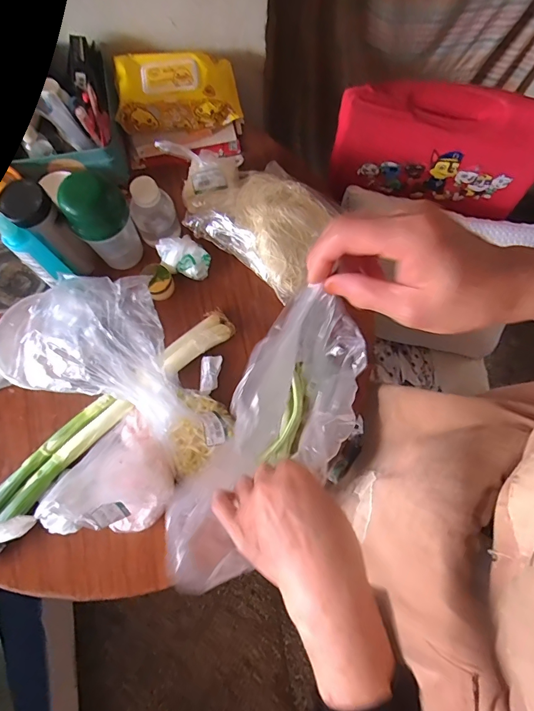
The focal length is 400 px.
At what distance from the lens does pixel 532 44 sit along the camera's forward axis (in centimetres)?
103.8

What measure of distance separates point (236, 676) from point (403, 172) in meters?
1.446

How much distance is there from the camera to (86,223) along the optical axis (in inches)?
21.49

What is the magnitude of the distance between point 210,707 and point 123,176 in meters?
1.428

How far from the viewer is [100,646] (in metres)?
1.180

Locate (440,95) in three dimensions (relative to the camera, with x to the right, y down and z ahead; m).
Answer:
(0.311, -0.465, 0.720)

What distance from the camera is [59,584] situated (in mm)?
574

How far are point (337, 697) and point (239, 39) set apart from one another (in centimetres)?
93.6

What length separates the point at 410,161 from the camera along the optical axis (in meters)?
0.787

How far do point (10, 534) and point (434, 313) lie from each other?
51.1 centimetres

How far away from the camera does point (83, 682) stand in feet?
3.734

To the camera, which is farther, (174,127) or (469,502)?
(174,127)

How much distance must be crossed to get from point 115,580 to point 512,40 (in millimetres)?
1472

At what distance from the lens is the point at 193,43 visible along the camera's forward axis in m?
0.724

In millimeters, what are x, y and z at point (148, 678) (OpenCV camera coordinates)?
(-348, 949, 1182)

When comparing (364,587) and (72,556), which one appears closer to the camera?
(364,587)

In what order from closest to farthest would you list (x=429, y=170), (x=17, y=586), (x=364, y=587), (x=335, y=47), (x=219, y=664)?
1. (x=364, y=587)
2. (x=17, y=586)
3. (x=429, y=170)
4. (x=335, y=47)
5. (x=219, y=664)

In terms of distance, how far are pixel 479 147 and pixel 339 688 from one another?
2.834 feet

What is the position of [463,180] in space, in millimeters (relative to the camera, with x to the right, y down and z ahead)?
(396, -355, 813)

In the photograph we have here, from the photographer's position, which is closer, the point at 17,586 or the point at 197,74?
the point at 17,586

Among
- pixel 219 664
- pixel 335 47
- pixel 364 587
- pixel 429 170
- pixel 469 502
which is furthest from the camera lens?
pixel 219 664

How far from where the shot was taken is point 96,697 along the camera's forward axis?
113.5 centimetres

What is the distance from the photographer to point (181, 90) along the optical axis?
673 millimetres
